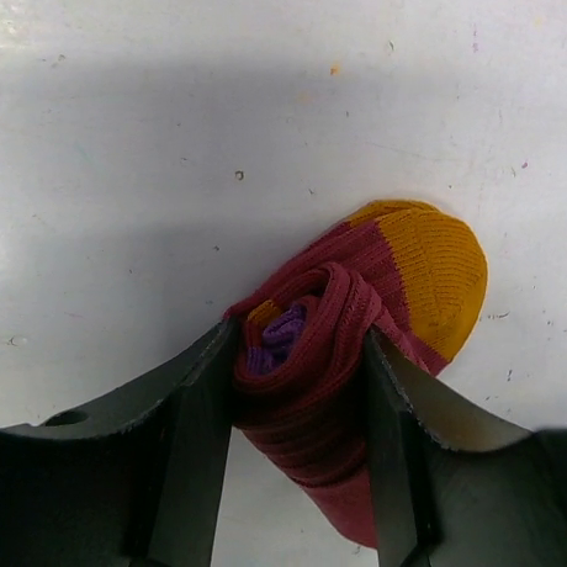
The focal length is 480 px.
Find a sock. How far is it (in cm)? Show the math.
Location: (401, 268)
Endpoints: (283, 469), (403, 201)
Span in pixels = √((403 - 283)² + (469 - 201)²) = 294 px
Physical span ≈ 9.4 cm
Distance from the camera = focal length × physical span / span in pixels = 480 × 9.4 / 294 = 15.3 cm
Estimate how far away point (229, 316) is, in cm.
14.8
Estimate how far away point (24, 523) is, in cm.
4.7
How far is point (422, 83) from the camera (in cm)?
16.1
